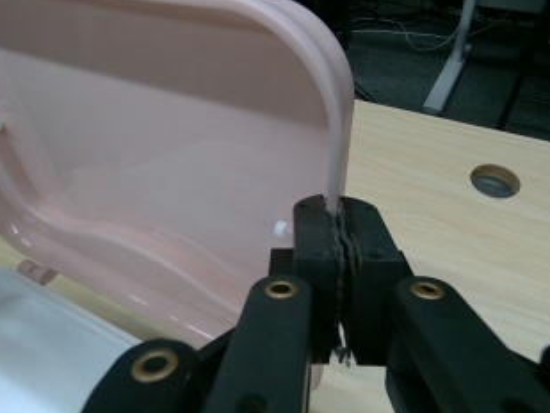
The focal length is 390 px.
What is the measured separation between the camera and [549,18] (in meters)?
0.967

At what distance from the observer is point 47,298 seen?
0.780 feet

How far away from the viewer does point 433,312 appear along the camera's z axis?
0.063 metres

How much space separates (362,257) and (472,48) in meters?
1.989

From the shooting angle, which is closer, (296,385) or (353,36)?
(296,385)

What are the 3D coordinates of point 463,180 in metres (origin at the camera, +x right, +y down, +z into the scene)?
(0.201, -0.028, 0.400)

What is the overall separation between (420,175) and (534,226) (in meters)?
0.120

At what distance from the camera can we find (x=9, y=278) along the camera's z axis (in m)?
0.237

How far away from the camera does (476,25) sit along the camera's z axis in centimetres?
174.3

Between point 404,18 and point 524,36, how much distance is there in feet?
1.863

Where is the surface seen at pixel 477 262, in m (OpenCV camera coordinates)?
(0.183, 0.051, 0.338)

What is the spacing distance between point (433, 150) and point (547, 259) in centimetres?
16.4

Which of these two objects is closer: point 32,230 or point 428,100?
point 32,230

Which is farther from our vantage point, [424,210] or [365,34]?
[365,34]

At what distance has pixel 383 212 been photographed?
0.386 m

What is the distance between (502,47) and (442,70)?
337 mm

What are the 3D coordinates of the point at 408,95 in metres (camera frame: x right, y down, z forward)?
(0.550, -0.457, 1.554)

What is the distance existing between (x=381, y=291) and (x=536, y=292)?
315mm

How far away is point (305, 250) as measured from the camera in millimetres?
82

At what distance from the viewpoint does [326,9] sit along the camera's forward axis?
188.9cm

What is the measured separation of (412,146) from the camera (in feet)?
1.450

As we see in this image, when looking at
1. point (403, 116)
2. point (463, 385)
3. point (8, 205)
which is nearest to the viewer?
point (463, 385)

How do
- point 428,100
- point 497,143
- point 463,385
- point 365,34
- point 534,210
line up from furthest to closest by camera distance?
point 365,34 → point 428,100 → point 497,143 → point 534,210 → point 463,385
